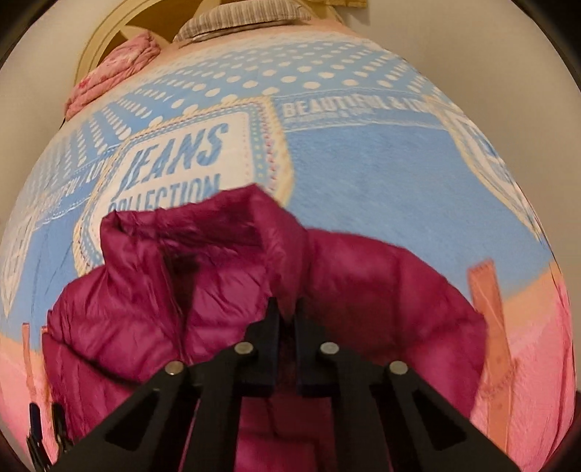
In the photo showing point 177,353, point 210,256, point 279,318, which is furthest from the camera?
point 210,256

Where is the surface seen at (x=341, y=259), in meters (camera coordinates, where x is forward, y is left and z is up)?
(0.157, -0.037, -0.017)

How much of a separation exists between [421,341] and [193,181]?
268 mm

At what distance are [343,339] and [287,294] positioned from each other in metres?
0.060

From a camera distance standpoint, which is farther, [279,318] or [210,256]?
[210,256]

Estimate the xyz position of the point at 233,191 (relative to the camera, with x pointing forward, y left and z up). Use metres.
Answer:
(0.152, 0.040, 0.032)

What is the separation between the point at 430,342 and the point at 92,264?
0.352 metres

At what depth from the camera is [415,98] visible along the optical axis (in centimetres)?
30.9

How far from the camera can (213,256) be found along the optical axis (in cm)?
17.7

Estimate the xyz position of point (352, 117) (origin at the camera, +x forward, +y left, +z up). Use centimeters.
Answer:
(27.2, -8.6, 16.4)

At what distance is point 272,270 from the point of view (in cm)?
11.7

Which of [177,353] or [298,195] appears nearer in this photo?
[177,353]

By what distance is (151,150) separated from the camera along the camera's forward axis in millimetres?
280

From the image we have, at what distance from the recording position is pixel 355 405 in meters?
0.049

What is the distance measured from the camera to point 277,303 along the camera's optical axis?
10.8 cm

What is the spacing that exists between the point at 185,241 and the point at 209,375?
0.441ft

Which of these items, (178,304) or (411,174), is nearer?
(178,304)

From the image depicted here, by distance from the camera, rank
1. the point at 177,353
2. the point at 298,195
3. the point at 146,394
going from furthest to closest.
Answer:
the point at 298,195 → the point at 177,353 → the point at 146,394

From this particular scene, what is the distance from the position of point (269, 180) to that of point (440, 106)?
0.378 meters

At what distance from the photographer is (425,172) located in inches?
8.75

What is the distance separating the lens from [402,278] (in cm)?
14.4

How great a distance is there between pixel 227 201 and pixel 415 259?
144 millimetres

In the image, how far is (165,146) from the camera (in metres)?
0.279
